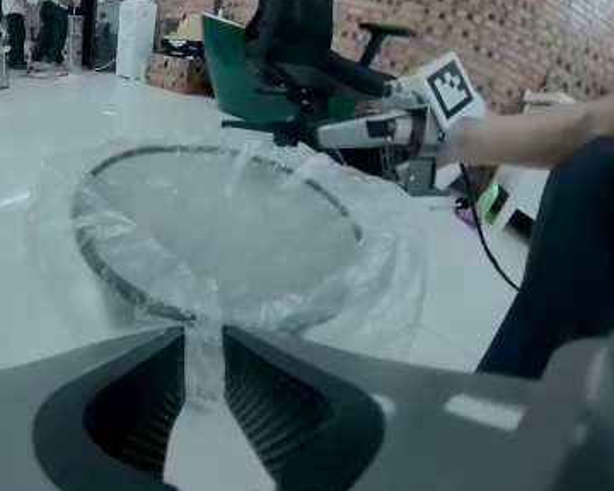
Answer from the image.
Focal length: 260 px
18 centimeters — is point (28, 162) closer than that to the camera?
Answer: no
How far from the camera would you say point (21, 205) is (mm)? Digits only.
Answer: 340
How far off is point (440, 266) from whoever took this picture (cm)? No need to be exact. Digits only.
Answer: 82
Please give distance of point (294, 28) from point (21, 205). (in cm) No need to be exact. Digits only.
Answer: 115
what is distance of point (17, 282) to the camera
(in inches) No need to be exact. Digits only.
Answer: 10
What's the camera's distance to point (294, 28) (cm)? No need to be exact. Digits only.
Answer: 86
